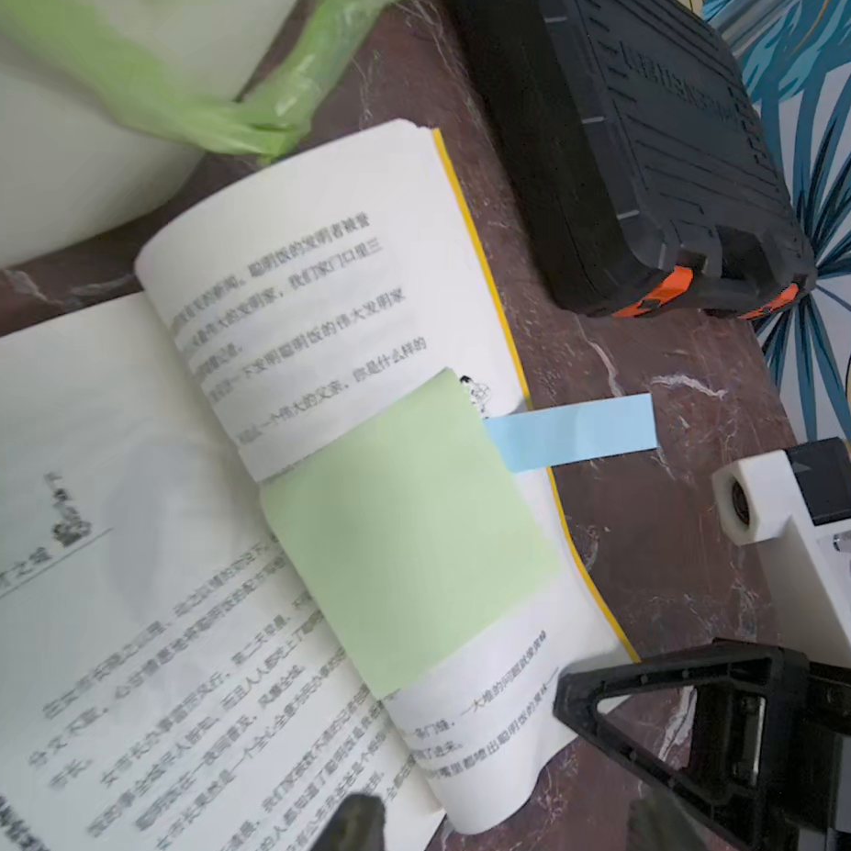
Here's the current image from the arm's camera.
Reading the picture like a line of English text, which of the pale green sticky note at (398, 516) or the light blue paper sticky note at (600, 428) would you reach last?
the light blue paper sticky note
Suppose the light blue paper sticky note at (600, 428) and the pale green sticky note at (398, 516) swapped spots. In the image, which side of the pale green sticky note at (398, 516) would the light blue paper sticky note at (600, 428) then be on: left or right?
left
